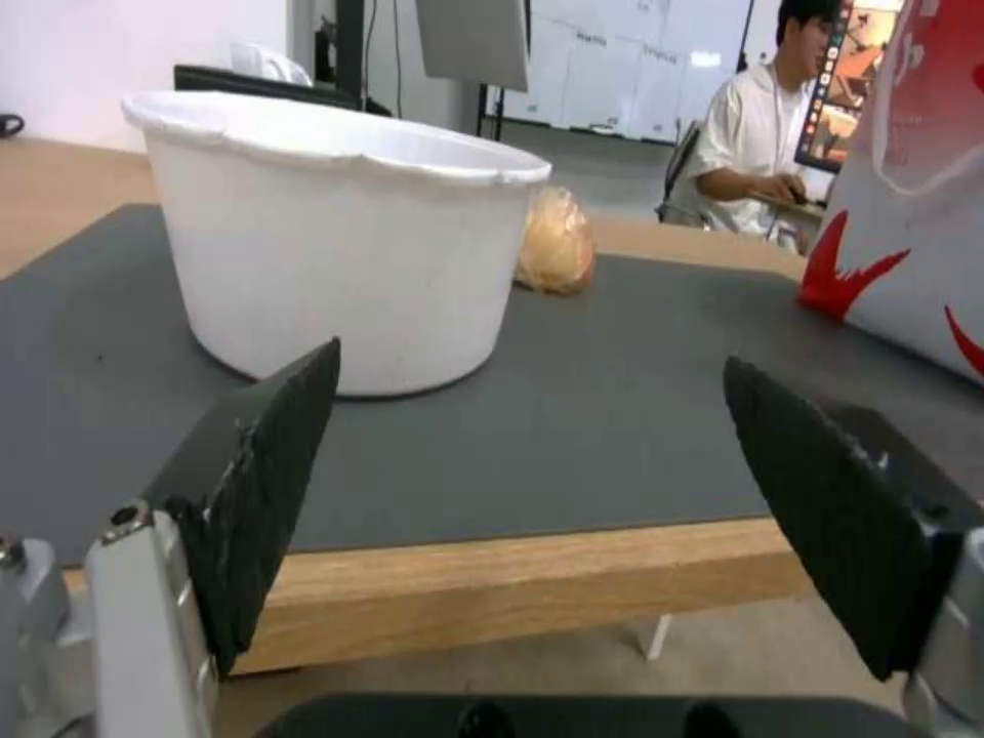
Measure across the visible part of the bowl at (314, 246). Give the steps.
Real size ≈ 19.1 cm
Opposite edges: (164, 219), (511, 283)
Size in pixels = sqrt((511 - 164)^2 + (283 - 219)^2) = 353 px
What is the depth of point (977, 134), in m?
0.401
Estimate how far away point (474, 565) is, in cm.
21.3
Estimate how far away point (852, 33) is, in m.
1.358
